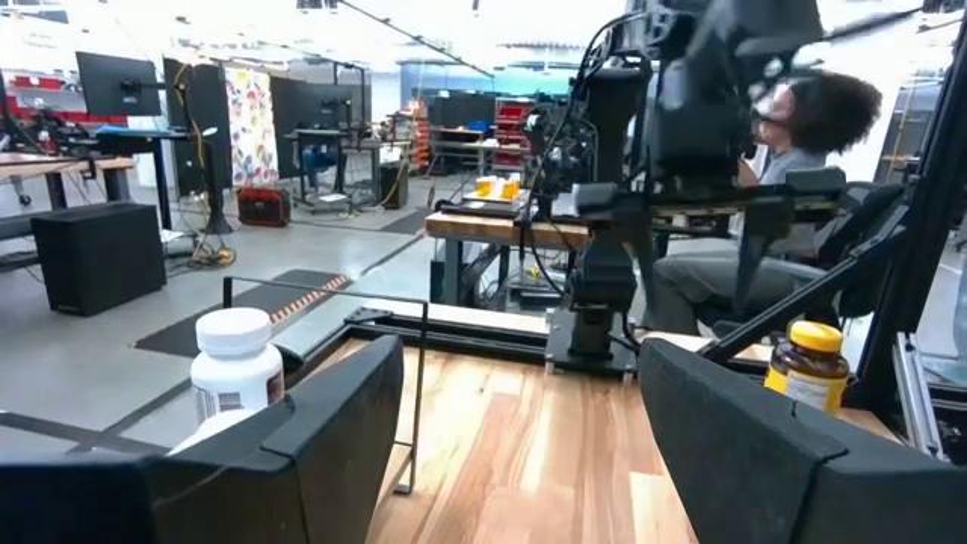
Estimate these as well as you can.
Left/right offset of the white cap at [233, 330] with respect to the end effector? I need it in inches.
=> left 7.8
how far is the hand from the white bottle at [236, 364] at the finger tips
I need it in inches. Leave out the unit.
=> 12.5
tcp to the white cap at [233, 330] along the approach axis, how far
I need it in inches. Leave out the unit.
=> 8.9
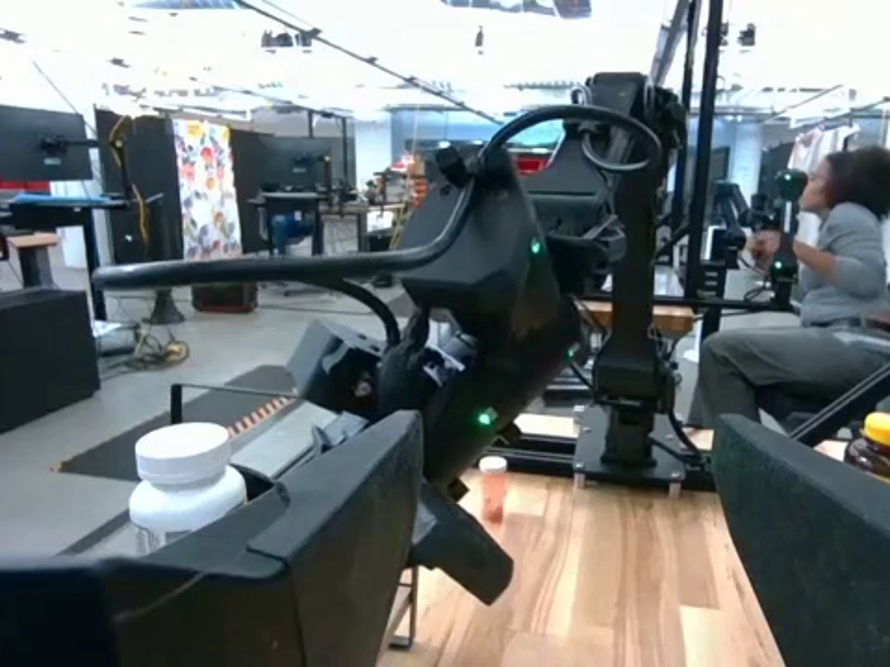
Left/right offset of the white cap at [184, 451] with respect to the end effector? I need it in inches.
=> left 8.4
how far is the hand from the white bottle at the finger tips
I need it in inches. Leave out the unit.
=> 12.9
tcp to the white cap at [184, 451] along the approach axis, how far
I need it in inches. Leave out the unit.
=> 8.4
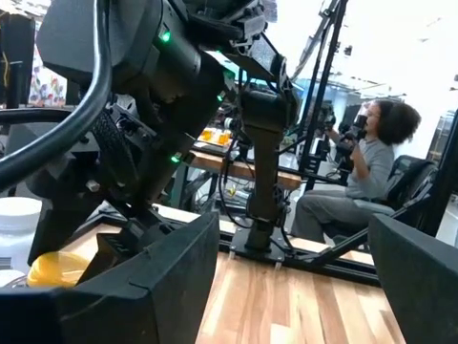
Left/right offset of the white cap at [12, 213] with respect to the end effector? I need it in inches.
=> left 11.2
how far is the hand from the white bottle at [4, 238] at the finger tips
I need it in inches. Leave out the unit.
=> 14.2
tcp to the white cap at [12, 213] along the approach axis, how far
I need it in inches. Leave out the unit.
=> 7.6
